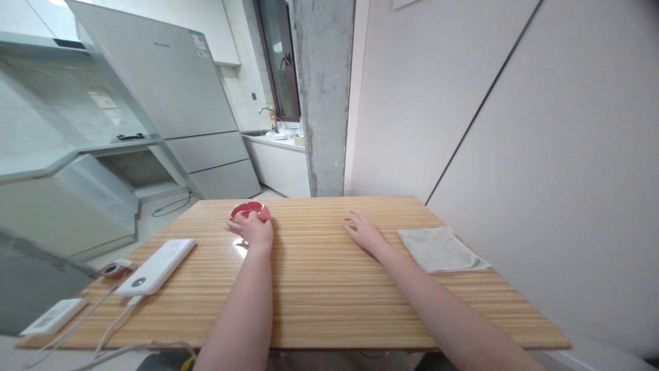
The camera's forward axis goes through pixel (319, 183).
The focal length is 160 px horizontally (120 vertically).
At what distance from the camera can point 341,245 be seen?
427 millimetres

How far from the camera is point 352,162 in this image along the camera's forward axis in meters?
0.761

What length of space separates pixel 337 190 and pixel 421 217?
1.450 feet

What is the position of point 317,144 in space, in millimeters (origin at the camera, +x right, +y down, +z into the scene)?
(-9, -255, 787)

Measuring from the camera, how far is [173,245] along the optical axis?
40.7 centimetres

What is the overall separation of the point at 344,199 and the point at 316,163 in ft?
1.194

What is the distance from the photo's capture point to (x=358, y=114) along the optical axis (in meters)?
0.616

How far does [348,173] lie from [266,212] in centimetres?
49.6

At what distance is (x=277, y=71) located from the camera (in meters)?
1.622

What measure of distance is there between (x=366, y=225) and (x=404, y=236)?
0.112 m

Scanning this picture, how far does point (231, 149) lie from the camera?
4.465 ft

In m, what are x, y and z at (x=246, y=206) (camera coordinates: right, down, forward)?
(-0.220, 0.092, 0.484)

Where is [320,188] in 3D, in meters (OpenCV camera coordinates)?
(0.010, 0.042, 0.985)

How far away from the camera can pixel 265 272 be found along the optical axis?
1.040 feet

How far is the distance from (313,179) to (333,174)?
0.581 feet

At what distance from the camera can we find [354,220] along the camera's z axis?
433 mm

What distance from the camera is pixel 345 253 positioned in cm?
40.1

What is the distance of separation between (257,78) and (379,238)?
232.4cm
